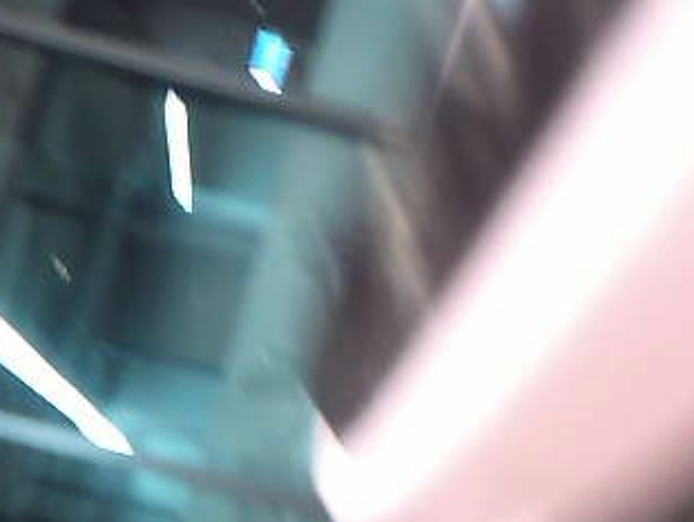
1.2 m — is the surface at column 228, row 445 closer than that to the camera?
no
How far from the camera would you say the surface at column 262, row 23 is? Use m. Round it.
3.0 m
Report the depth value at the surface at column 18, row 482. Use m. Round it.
3.1 m
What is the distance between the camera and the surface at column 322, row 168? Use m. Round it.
2.9 m
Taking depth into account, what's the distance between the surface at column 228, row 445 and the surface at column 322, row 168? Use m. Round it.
0.8 m
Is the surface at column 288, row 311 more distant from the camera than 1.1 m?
yes
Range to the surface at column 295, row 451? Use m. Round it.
2.7 m
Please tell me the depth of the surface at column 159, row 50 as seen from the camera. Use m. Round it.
3.1 m
